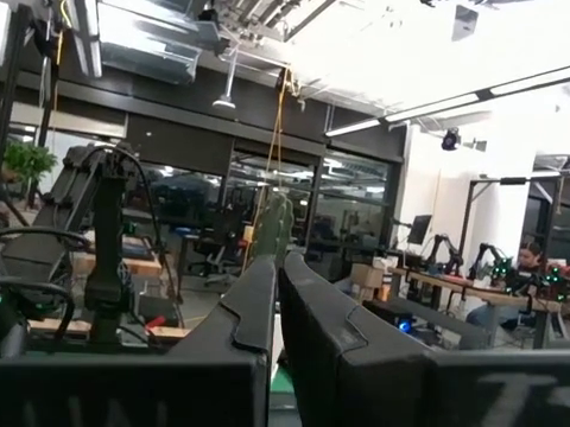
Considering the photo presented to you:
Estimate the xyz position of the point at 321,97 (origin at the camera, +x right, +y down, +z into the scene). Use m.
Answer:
(0.481, -1.584, 5.360)

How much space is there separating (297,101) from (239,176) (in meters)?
1.344

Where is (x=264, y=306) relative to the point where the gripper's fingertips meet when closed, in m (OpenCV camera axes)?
(-0.004, 0.000, -0.036)

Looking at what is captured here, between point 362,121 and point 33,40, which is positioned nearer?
point 33,40

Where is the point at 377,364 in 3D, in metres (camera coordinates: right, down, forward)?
(0.012, 0.020, 0.053)

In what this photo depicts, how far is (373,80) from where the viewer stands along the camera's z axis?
4846 mm

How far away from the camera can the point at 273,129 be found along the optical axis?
5.387 m

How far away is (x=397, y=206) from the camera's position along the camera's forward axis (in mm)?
5905

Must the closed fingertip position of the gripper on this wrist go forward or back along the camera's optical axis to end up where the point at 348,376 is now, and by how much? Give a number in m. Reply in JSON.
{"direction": "back", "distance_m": 0.052}

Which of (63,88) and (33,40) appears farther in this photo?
(63,88)

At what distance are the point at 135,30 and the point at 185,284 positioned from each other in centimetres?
299.9

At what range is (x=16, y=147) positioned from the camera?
161.8 cm

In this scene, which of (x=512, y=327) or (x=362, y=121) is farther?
(x=362, y=121)

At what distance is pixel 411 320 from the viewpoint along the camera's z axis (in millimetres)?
3711

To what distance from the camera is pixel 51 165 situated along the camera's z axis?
5.726 feet

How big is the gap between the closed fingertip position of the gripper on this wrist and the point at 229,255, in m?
4.764

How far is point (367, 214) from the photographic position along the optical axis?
5.953 m

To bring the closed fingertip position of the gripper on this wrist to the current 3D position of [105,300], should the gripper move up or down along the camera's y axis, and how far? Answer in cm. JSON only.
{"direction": "down", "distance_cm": 14.5}

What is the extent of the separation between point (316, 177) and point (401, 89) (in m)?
1.589

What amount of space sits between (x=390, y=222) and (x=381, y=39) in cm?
276.6

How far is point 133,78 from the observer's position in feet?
15.596

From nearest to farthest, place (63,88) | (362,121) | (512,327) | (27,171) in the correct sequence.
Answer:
(27,171)
(512,327)
(63,88)
(362,121)

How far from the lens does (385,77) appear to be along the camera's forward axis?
15.618ft

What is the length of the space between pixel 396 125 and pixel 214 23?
3310 mm

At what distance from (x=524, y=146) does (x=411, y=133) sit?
153.4 centimetres

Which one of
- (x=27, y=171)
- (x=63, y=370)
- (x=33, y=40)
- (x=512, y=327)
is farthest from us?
(x=512, y=327)

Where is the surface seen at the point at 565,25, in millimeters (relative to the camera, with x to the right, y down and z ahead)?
(2438, -1644, 3606)
